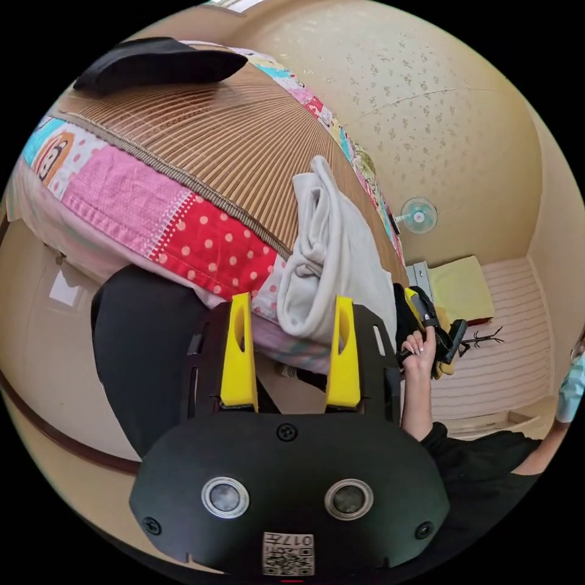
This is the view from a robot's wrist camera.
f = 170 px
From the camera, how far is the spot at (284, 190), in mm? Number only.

243

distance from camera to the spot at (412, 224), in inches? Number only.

56

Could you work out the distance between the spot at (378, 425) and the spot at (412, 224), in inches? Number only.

78

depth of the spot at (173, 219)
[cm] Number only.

13

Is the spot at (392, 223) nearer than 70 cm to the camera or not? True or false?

False

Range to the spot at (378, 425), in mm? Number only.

47

